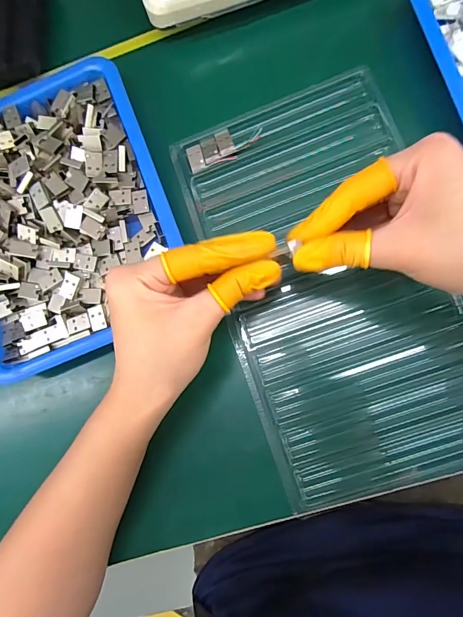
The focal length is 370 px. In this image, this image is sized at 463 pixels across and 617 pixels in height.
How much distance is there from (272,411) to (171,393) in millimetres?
83

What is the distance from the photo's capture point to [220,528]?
266mm

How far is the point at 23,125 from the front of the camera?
294 mm

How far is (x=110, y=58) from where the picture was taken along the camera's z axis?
0.30m

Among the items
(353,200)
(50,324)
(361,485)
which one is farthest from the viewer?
(50,324)

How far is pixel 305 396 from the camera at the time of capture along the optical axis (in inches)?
10.66

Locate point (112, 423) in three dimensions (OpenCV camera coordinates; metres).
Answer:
(-0.068, 0.067, 0.215)

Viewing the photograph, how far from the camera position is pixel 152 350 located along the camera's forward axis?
0.20m

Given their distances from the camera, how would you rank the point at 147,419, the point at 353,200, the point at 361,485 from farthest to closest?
the point at 361,485 > the point at 147,419 > the point at 353,200

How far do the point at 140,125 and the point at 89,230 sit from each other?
0.290 feet

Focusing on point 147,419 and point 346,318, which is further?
point 346,318

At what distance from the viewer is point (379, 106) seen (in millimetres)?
277

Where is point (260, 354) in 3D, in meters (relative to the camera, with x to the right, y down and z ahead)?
(0.022, 0.034, 0.272)

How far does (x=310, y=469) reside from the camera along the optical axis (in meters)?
0.26

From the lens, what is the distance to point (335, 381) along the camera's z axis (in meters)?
0.27

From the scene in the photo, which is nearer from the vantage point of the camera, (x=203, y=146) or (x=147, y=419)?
(x=147, y=419)

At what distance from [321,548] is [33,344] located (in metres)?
0.32

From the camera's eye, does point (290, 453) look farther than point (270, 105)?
No

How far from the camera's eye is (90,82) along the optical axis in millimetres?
296

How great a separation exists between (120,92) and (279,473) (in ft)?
1.01

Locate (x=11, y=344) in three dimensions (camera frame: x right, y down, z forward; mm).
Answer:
(-165, 28, 284)

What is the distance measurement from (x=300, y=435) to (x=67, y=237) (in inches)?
9.01

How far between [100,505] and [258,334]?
15.0 cm
